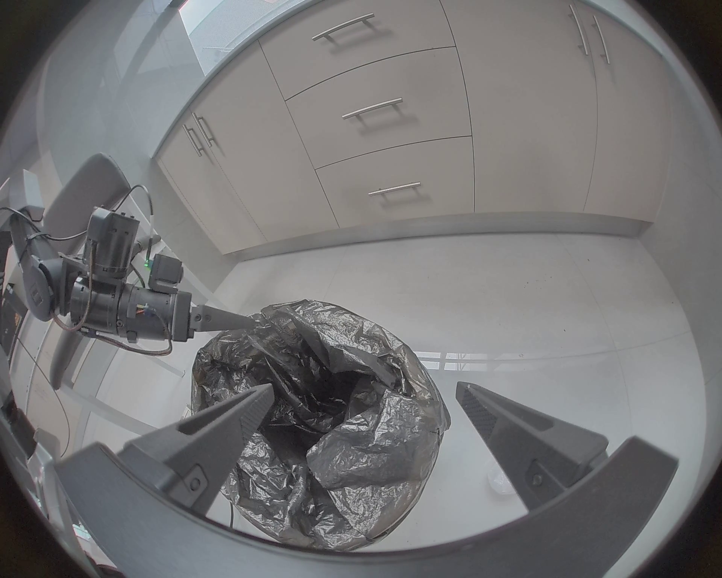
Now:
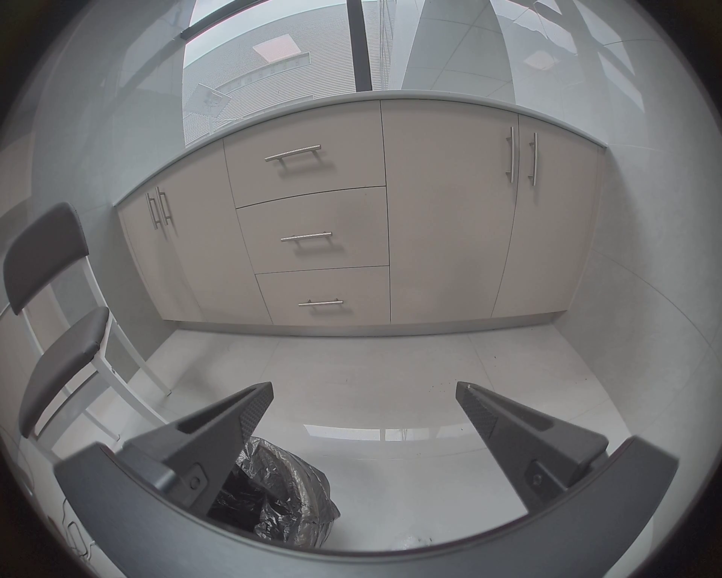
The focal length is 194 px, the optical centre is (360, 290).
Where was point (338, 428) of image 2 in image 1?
[424, 326]
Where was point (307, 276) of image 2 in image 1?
[376, 158]
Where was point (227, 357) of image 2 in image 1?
[292, 272]
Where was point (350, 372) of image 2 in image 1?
[431, 269]
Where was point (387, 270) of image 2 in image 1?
[469, 141]
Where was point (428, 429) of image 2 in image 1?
[528, 327]
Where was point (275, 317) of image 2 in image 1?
[340, 218]
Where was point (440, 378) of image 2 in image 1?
[533, 275]
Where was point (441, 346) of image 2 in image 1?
[529, 243]
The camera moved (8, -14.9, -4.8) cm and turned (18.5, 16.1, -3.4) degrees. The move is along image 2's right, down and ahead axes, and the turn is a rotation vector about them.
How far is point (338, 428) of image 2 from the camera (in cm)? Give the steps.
In image 1: (424, 326)
Lens distortion: too large to triangulate
Estimated depth ~ 47.1 cm
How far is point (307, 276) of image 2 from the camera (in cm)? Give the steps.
In image 1: (376, 158)
Lens distortion: too large to triangulate
Estimated depth ~ 60.3 cm
